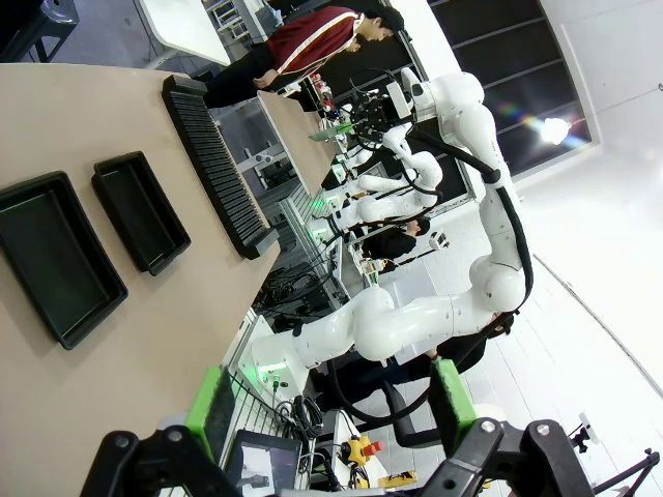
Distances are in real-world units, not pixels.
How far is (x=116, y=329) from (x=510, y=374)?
2.385 meters

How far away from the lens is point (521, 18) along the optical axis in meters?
3.476

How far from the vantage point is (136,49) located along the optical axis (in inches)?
89.98

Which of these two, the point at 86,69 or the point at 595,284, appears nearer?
the point at 86,69

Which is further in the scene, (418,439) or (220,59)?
(418,439)

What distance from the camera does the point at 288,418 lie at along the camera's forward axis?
0.953m

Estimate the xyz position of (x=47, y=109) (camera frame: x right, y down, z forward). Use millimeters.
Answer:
(-420, -211, 405)

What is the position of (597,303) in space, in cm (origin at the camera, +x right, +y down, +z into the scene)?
(190.6, 36.8, 220.2)

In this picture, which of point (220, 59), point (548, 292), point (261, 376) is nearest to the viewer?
point (261, 376)

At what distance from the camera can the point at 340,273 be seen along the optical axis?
2173 millimetres

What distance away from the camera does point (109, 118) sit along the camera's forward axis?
0.552 metres

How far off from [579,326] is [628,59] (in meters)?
2.766

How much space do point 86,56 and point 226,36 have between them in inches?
106.72

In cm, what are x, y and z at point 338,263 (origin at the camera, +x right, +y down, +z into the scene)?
(3.4, 6.3, 219.2)

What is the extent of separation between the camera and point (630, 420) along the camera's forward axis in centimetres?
140.4

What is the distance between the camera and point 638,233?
7.889ft

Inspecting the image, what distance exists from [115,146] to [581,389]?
244.0cm

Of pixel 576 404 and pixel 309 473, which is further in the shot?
pixel 576 404

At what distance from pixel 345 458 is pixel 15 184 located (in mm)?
1137

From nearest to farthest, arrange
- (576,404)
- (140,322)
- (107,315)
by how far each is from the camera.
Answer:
(107,315)
(140,322)
(576,404)

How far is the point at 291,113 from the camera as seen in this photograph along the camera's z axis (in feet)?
7.204

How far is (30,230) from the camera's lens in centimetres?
33.8

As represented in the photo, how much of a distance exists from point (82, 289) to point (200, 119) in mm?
612
